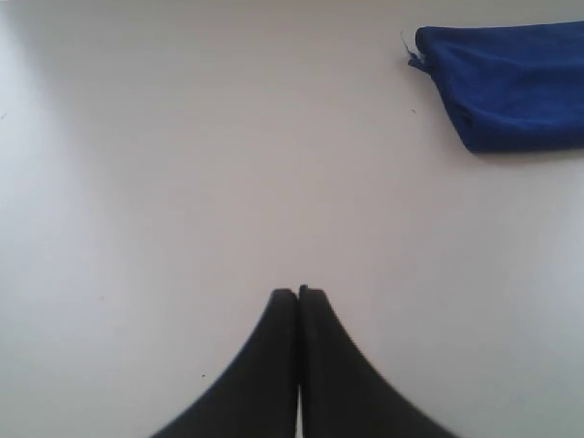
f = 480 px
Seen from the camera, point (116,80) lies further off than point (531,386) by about 0.23 m.
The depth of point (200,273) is 0.28 m.
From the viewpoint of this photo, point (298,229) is 0.31 m away.
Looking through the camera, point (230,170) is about 0.35 m away.
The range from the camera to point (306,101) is 0.41 m.
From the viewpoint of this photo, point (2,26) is 0.57 m away.
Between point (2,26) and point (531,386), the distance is 0.65 m.
